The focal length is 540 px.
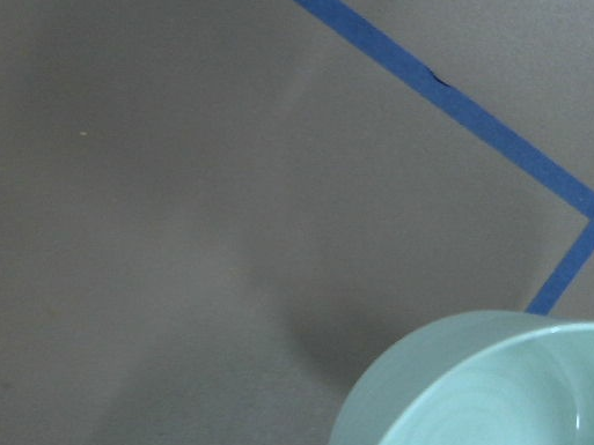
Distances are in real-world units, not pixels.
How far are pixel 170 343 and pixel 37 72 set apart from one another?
0.11m

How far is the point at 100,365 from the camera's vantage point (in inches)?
8.34

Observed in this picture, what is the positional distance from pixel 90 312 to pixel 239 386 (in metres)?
0.07

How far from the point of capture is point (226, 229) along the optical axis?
208 mm

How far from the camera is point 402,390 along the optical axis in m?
0.16

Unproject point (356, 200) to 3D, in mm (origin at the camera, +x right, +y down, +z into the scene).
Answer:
(23, -9, 212)

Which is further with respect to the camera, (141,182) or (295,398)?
(295,398)

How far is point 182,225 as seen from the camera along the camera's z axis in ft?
0.68

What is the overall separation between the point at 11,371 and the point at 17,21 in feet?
0.43

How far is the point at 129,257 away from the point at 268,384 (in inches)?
3.01

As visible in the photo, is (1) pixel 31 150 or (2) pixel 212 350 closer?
(1) pixel 31 150

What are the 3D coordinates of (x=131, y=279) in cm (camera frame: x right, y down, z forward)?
(-6.4, 2.2, 20.7)

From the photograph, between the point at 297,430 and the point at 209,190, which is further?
the point at 297,430

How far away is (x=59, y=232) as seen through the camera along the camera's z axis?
0.20 m

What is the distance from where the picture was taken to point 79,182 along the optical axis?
0.652ft

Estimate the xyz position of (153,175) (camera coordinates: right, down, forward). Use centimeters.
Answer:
(-5.4, -1.8, 20.1)

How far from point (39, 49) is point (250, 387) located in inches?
5.96

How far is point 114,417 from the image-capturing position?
0.709 feet

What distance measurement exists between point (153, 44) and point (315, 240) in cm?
9.5

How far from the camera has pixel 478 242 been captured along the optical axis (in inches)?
8.67

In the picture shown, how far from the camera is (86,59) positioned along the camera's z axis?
0.19m
